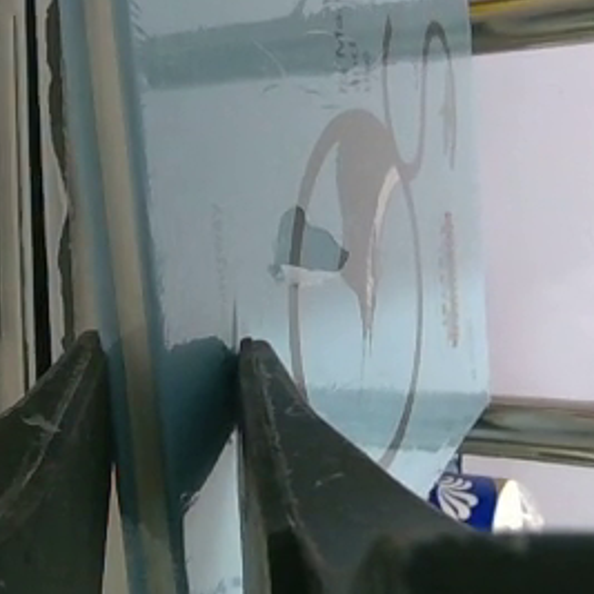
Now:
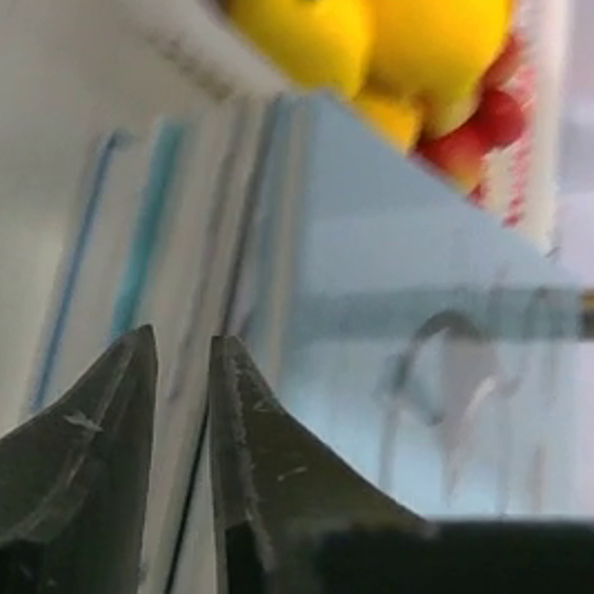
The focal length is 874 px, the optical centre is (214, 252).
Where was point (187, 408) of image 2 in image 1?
[16, 349]
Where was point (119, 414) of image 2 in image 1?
on the gripper
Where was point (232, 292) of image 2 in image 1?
[35, 186]
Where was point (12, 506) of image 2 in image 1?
on the gripper
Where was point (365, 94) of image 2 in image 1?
out of view
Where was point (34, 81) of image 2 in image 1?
out of view
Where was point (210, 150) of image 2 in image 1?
out of view
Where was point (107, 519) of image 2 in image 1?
on the gripper
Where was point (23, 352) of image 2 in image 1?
out of view
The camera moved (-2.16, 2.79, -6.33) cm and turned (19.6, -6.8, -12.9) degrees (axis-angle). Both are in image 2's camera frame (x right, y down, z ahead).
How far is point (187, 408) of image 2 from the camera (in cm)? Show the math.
In image 1: (16, 349)
Lens distortion: small
Corrected for the turn = (16, 349) rotated by (-19.6, 6.8, 12.9) degrees = (56, 628)
Disparity in y = 628 - 408 = 220 px
Pixels from centre = 628 - 252 = 376 px
Depth = (focal length × move down - pixels from centre × move ahead) / disparity = (874 × 2.79 - 376 × (-6.33)) / 220 = (2438.46 - (-2380.08)) / 220 = 4818.54 / 220 = 21.9 cm
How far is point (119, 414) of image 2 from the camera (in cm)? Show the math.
In image 1: it moves with the camera, so can't triangulate
Depth ≈ 10.6 cm
